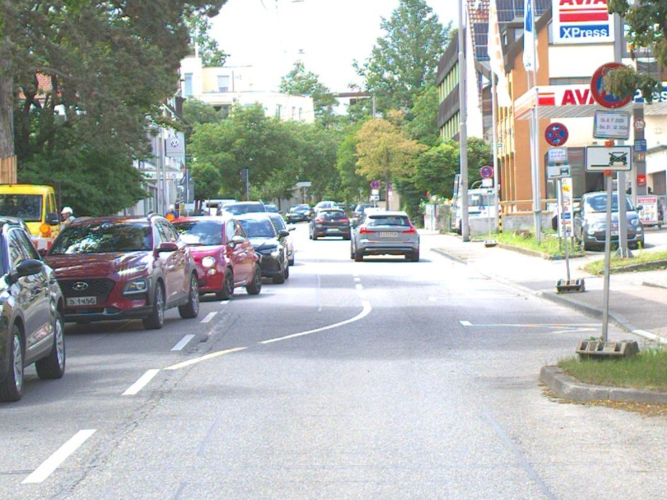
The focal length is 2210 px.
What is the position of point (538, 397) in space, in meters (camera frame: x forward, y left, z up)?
(17.53, -1.63, -1.16)

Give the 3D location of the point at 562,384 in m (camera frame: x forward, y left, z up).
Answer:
(18.63, -1.93, -1.13)

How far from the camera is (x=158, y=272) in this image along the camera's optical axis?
2934 cm

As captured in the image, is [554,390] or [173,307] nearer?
[554,390]

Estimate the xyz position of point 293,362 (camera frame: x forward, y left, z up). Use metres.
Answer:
(21.88, 0.40, -1.11)

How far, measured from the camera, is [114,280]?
96.3 feet

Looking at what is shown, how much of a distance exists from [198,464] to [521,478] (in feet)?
6.46

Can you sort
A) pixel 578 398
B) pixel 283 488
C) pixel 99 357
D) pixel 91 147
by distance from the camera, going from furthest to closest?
pixel 91 147 → pixel 99 357 → pixel 578 398 → pixel 283 488

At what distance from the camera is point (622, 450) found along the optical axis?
13724 mm

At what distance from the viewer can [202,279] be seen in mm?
31560

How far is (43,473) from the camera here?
12.7 meters

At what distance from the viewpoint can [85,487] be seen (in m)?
12.1

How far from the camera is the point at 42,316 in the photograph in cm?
1900

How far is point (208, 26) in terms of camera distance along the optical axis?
50790mm

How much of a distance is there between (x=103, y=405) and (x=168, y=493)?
219 inches

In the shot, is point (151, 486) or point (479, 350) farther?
point (479, 350)

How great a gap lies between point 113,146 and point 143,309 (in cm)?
4824

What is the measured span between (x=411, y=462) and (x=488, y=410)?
3.41 metres

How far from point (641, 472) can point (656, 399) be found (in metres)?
4.05

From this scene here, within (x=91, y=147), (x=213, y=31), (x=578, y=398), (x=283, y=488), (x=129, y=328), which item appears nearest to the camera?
(x=283, y=488)

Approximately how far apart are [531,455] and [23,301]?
6343 millimetres

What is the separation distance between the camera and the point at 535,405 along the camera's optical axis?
16.8 metres

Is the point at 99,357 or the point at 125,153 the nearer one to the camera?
the point at 99,357
